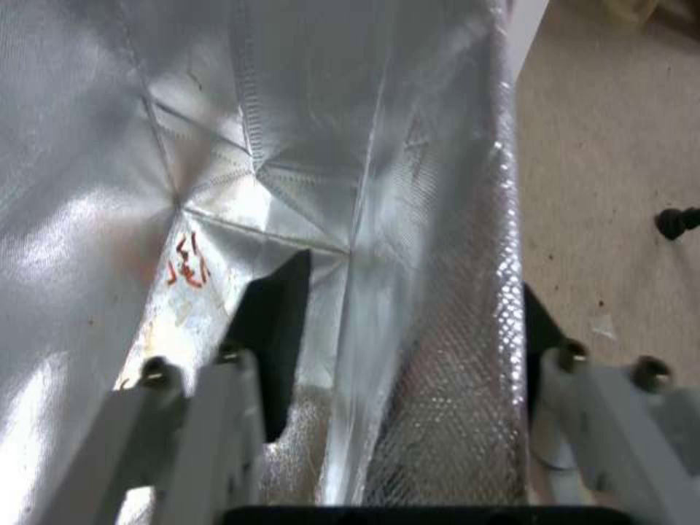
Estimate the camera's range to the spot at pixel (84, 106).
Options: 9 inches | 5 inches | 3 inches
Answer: 9 inches
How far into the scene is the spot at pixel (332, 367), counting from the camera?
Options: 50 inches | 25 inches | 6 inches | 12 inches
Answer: 12 inches
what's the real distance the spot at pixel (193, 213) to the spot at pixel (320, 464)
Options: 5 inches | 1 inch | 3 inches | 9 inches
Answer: 9 inches
